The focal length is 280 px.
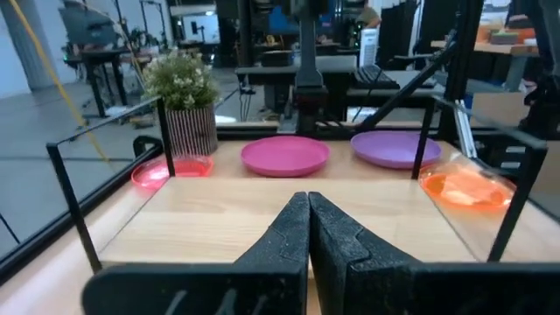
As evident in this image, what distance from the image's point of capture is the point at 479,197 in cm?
46.7

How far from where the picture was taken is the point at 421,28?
3.466 m

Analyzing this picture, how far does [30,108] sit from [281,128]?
532.6 cm

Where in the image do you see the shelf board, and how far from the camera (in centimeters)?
(263, 206), 38.8 centimeters

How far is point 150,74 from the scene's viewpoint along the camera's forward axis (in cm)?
60.3

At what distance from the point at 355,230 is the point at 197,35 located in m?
4.440

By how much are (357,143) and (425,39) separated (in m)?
3.583

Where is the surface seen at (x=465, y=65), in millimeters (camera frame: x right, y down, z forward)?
(459, -238, 702)

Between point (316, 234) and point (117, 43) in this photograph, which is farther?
point (117, 43)

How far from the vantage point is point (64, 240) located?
1.305 feet

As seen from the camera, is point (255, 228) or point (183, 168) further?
point (183, 168)

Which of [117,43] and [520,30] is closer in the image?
[520,30]

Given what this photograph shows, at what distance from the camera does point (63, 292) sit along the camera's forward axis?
316 mm

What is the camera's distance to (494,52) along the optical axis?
7.644ft

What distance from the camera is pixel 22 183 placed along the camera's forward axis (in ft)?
7.619

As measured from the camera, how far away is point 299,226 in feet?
0.251

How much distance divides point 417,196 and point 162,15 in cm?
433.3

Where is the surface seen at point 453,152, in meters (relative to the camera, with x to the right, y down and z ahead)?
(0.406, -0.018, 0.666)
